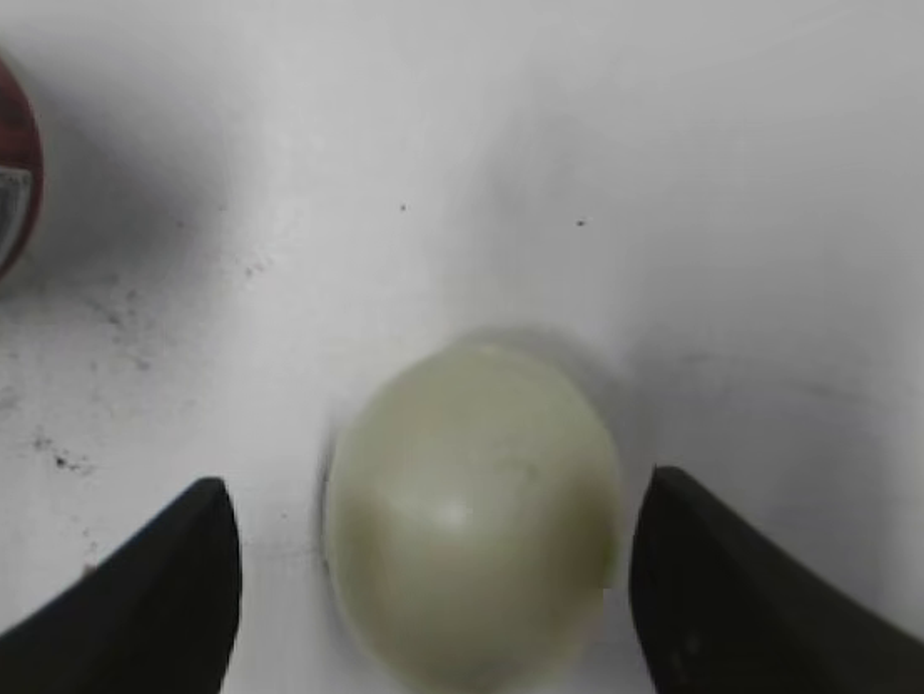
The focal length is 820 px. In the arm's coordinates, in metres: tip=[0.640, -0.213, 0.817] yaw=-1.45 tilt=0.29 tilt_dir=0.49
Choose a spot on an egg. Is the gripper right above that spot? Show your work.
Egg: pixel (472, 519)
Spot straight below the gripper: (438, 543)
Error right in the picture ≈ 0.006 m
Error up in the picture ≈ 0.004 m
Picture right, in the arm's axes = (cos(yaw), sin(yaw)) = (cos(-1.45), sin(-1.45)) = (0.121, -0.993)
Picture up, in the arm's axes = (-sin(yaw), cos(yaw)) = (0.993, 0.121)
Move = error right × picture right + error up × picture up = 0.006 × (0.121, -0.993) + 0.004 × (0.993, 0.121) = (0.005, -0.005) m
New position = tip + move = (0.640, -0.213) + (0.005, -0.005) = (0.645, -0.218) m
Length of the move = √(0.005² + (-0.005)²) = 0.007 m
Lined up (within 0.02 m)? 0.007 < 0.02, so yes
